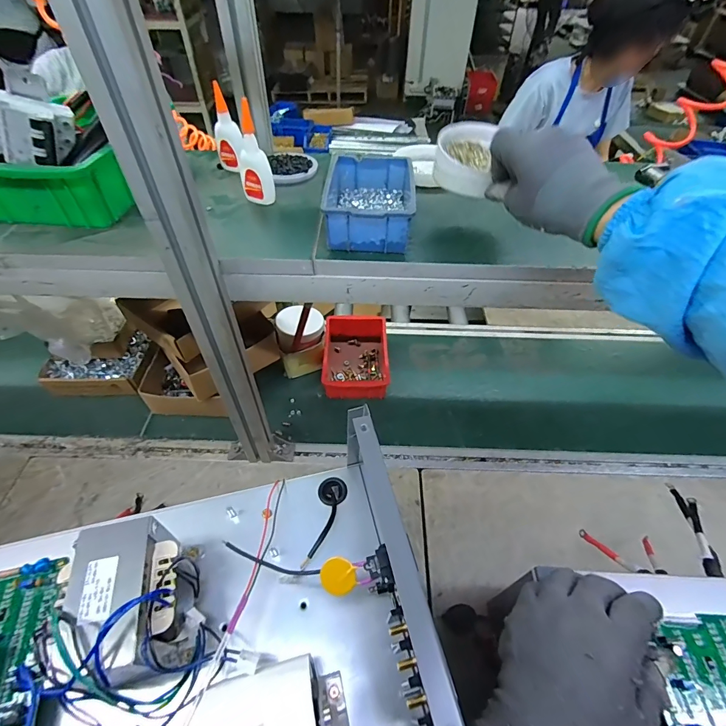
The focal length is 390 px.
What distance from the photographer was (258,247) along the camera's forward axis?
1.508 ft

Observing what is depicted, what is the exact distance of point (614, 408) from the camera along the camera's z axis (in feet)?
2.57

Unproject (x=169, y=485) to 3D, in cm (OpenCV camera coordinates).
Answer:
(-33.1, 20.9, 65.8)

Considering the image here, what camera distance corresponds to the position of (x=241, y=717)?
239 millimetres

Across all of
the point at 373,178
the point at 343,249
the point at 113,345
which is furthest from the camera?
the point at 113,345

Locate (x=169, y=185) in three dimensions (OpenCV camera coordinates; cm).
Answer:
(-16.3, -15.0, 32.6)

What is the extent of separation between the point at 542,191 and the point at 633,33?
109.4 centimetres

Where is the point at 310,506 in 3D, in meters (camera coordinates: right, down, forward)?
(-0.056, 0.154, 0.412)

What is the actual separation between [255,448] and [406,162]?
0.49 metres

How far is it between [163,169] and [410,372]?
0.62 meters

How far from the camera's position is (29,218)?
45.2 cm

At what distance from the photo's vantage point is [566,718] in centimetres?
22.2

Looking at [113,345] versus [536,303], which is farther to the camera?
[113,345]

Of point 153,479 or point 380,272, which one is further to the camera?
point 153,479

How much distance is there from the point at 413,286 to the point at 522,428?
452 mm

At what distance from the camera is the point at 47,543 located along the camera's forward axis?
1.164ft

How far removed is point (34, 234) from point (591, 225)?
1.925 ft

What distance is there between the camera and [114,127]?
11.52 inches

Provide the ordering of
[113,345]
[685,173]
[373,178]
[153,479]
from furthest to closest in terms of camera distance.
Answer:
1. [113,345]
2. [153,479]
3. [373,178]
4. [685,173]

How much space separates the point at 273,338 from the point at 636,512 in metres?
0.70

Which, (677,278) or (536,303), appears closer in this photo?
(677,278)

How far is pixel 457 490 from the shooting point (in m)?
0.67

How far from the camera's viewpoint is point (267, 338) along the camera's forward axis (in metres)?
0.72
